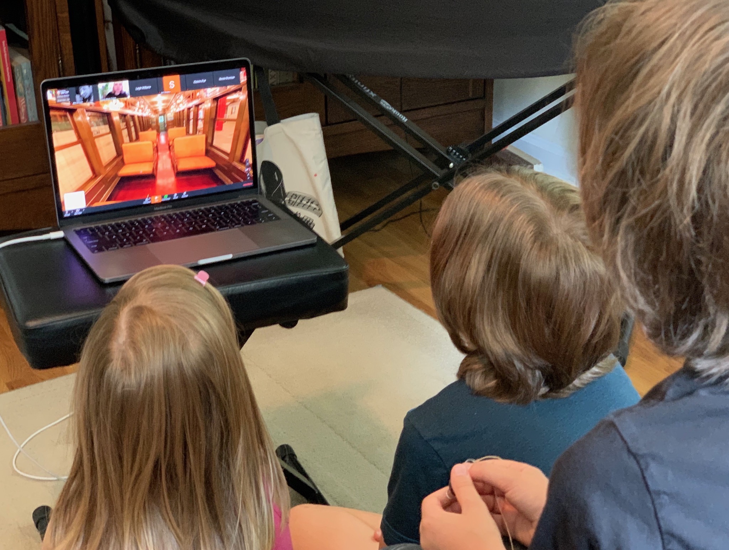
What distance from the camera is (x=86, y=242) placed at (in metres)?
1.20

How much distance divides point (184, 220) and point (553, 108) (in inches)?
35.0

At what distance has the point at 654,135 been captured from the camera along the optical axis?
1.32 ft

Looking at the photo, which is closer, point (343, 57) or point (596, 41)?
point (596, 41)

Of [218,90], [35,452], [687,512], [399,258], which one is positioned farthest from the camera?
[399,258]

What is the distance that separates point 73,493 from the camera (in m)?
0.92

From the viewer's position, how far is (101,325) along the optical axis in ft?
2.92

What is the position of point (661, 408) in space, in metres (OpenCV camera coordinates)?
(0.16, 0.07, 0.41)

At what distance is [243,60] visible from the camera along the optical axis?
133 centimetres

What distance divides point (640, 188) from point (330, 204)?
1.73m

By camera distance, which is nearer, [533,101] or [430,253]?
[430,253]

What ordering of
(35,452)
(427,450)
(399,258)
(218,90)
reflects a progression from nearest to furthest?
(427,450), (218,90), (35,452), (399,258)

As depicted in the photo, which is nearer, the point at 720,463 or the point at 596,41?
the point at 720,463

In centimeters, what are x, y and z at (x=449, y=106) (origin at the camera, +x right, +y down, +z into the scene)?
(32, -63, 280)

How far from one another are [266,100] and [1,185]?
29.5 inches

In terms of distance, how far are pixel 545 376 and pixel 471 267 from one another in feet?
0.54

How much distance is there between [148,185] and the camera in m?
1.31

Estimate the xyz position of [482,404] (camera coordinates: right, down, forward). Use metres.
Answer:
(0.14, 0.16, 0.91)

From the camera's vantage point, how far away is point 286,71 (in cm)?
177

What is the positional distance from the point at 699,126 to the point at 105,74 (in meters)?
1.07

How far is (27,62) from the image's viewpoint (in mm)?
1948

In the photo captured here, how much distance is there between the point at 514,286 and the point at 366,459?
80 centimetres

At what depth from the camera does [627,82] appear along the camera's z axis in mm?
422
